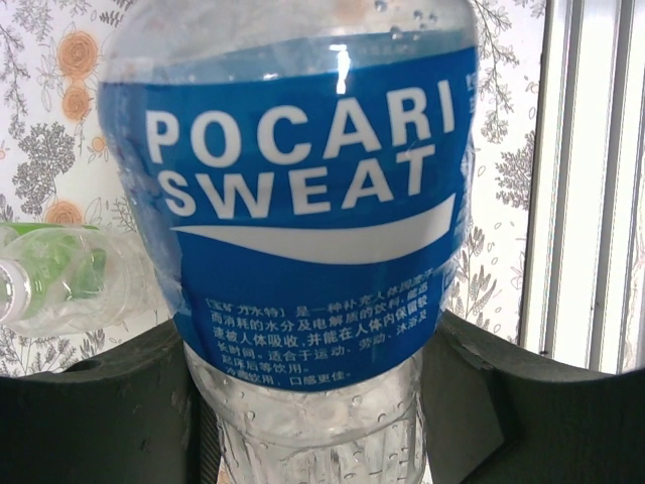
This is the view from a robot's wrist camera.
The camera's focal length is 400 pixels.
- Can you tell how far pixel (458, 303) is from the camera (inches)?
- 11.2 inches
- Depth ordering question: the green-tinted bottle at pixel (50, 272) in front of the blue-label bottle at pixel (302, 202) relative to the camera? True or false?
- false
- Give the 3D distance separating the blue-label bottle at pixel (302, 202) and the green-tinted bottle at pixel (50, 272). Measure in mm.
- 205 millimeters
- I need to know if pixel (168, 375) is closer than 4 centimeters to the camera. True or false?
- false
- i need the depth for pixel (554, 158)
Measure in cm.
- 26.8 centimeters
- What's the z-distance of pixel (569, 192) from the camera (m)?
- 0.267 meters
